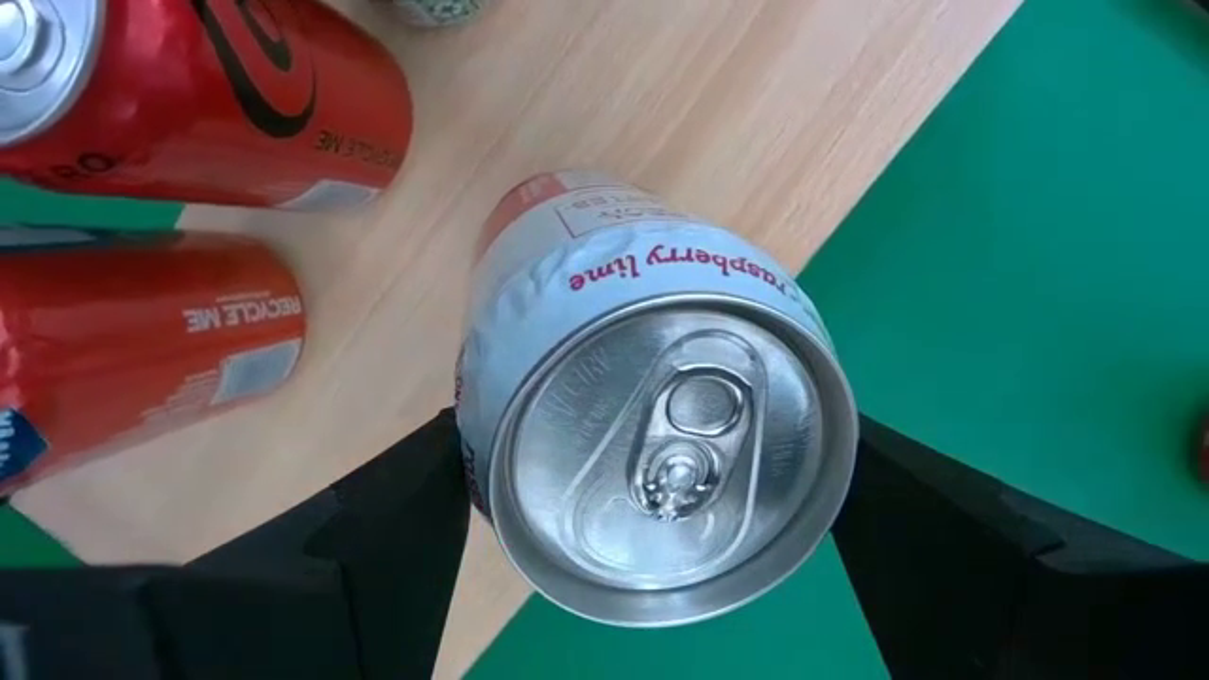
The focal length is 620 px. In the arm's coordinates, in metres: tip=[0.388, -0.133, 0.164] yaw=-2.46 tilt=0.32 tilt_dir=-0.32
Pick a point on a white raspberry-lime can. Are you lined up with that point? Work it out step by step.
White raspberry-lime can: pixel (652, 425)
Spot straight below the gripper: (659, 443)
Error right in the picture: about 0.001 m
Error up in the picture: about 0.009 m
Picture right, in the arm's axes = (cos(yaw), sin(yaw)) = (cos(-2.46), sin(-2.46)) = (-0.777, -0.630)
Picture up, in the arm's axes = (-sin(yaw), cos(yaw)) = (0.630, -0.777)
Move = error right * picture right + error up * picture up = 0.001 * (-0.777, -0.630) + 0.009 * (0.630, -0.777) = (0.005, -0.008) m
Target = tip + move = (0.388, -0.133) + (0.005, -0.008) = (0.393, -0.141) m
Distance to move = sqrt(0.005^2 + (-0.008)^2) = 0.009 m
Lined up (within 0.02 m)? 0.009 < 0.02, so yes
